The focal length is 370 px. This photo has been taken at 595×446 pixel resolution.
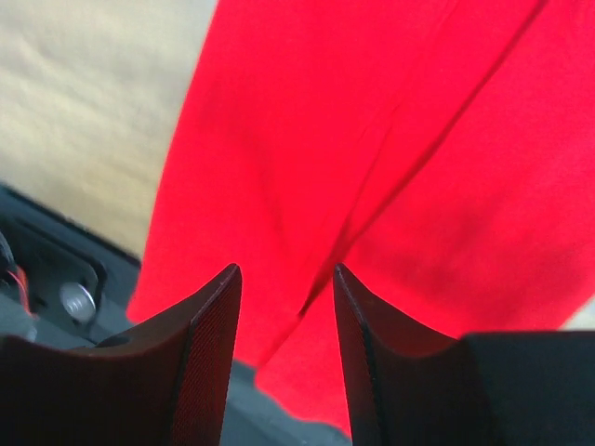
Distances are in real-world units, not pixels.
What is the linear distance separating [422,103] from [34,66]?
0.249 meters

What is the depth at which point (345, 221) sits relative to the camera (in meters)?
0.210

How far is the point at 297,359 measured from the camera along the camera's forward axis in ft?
0.794

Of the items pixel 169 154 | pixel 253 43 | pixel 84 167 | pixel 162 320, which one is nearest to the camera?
pixel 162 320

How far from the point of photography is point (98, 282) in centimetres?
27.0

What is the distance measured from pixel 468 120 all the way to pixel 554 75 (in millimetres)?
40

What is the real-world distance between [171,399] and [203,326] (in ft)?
0.076

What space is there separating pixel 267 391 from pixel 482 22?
244 millimetres

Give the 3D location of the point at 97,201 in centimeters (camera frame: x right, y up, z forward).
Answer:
(-14.4, 1.7, 25.7)

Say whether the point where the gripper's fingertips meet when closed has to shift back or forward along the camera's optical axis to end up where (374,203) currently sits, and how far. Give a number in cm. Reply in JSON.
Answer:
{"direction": "forward", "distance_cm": 5.3}

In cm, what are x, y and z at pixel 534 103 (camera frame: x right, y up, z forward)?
(11.1, 5.7, 17.0)

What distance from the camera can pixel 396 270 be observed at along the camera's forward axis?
8.24 inches

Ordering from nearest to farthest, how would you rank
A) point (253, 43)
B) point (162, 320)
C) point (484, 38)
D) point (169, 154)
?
1. point (162, 320)
2. point (484, 38)
3. point (253, 43)
4. point (169, 154)

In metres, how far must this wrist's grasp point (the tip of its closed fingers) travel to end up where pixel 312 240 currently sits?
0.071

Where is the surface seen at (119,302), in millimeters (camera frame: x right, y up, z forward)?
(-138, -59, 277)

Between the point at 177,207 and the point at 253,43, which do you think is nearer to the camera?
the point at 253,43

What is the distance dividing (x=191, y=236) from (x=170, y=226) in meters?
0.016

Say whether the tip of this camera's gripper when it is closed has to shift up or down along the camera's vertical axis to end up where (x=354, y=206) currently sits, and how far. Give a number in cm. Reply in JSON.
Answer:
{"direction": "up", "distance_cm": 3.0}

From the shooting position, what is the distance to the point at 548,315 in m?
0.193

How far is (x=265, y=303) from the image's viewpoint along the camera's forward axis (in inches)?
9.41

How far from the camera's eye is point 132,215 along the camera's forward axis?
0.252 meters

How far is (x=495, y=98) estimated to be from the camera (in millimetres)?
174

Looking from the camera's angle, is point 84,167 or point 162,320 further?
point 84,167

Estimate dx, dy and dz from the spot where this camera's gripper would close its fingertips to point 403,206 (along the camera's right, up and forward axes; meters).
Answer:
(0.063, 0.030, 0.049)

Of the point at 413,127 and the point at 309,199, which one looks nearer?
the point at 413,127

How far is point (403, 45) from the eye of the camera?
0.178m

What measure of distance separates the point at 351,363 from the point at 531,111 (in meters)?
0.151
